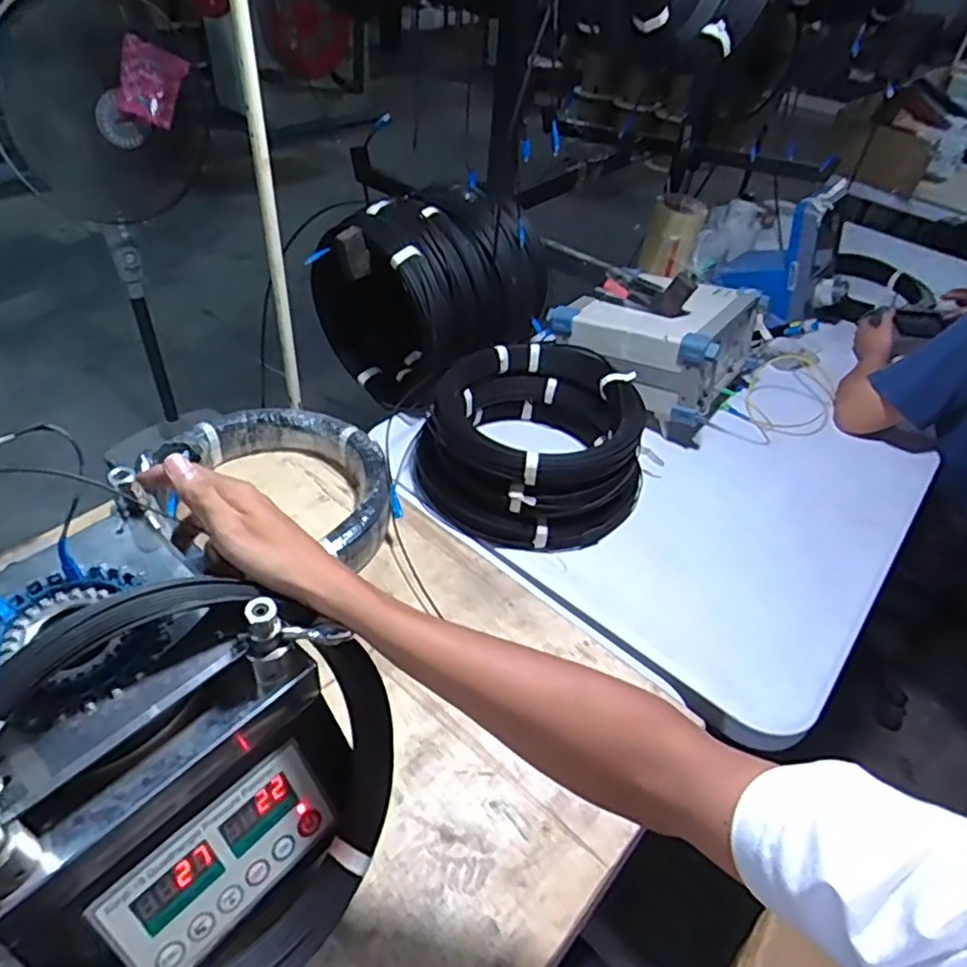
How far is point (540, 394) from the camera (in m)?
0.881
